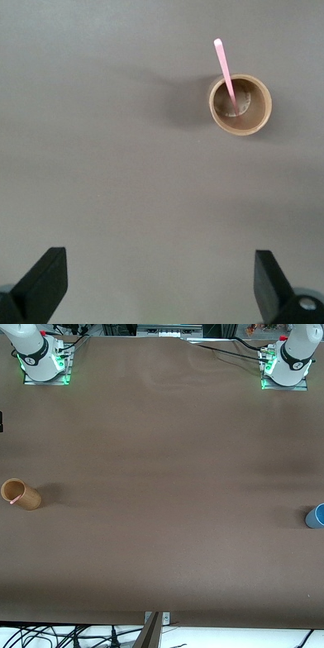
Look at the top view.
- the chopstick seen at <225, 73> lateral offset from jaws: 6.2 cm right.
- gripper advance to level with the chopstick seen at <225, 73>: 23.9 cm.
